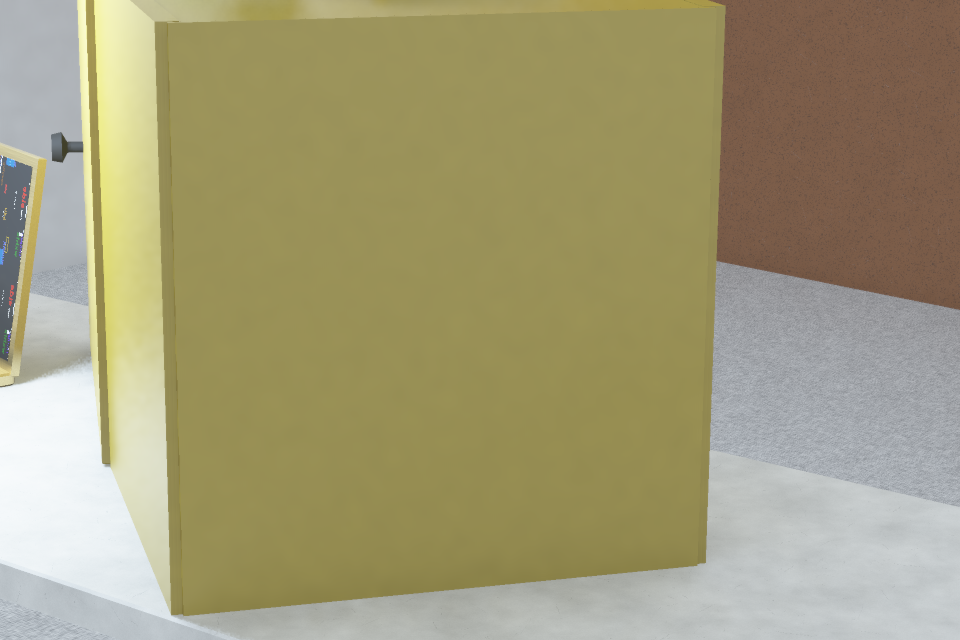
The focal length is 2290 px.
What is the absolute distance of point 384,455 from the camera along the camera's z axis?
1.510 meters

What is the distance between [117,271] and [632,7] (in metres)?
0.437

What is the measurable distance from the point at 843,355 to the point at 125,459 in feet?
11.708

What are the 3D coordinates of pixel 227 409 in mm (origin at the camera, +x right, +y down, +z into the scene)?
(-162, 58, 1472)

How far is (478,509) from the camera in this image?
5.048 ft

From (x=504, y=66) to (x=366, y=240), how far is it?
0.467 ft

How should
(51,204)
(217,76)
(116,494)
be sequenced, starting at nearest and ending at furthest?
1. (217,76)
2. (116,494)
3. (51,204)

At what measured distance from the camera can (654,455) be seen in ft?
5.135

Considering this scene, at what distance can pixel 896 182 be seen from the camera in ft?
18.219

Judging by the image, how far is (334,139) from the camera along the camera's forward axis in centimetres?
144.7

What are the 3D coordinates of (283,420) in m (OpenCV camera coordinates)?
(-0.127, 0.065, 1.485)

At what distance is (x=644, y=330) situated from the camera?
5.052 feet

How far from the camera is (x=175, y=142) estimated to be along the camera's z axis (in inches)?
55.89

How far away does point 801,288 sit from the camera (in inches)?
224.09

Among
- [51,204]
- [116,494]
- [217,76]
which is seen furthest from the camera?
[51,204]

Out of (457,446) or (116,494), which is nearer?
(457,446)

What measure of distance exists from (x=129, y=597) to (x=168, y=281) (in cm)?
23.0

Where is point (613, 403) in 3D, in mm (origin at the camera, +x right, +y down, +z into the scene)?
(90, 56, 1547)

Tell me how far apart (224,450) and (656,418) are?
29.7 centimetres

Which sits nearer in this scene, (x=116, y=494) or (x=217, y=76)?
(x=217, y=76)

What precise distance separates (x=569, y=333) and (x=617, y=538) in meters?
0.153

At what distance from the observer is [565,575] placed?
1.569 meters
